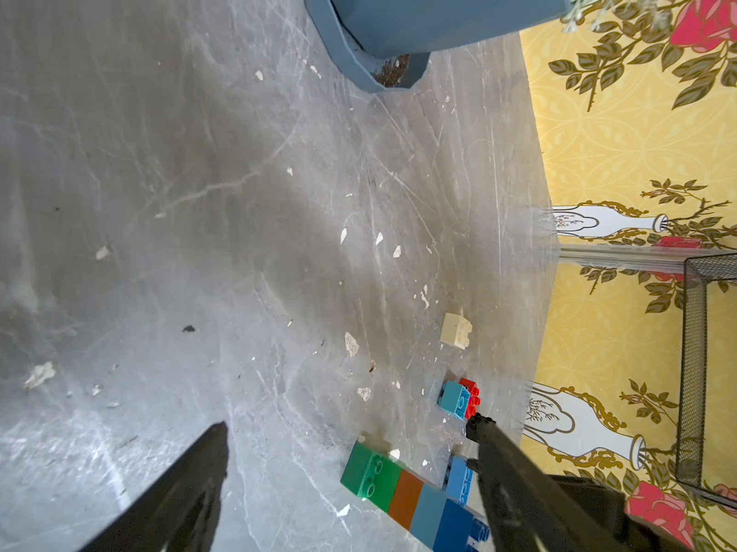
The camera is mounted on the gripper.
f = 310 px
Query: Say how much deeper the light blue brick located at column 454, row 397 sits than the spot at column 380, row 217.
Result: 11.0 centimetres
Query: Say how much deeper the spot at column 192, row 426 sits than the spot at column 163, row 119.
Result: 2.5 centimetres
Query: Say how much deeper the spot at column 602, row 146 sits than the white brick located at column 455, row 329.
Result: 27.7 centimetres
Query: Say how much deeper the spot at column 570, row 194 sits than the spot at column 394, row 503.
Result: 52.0 centimetres
Query: In this picture, how far from the camera is the spot at column 468, row 208?
Result: 39.3 centimetres
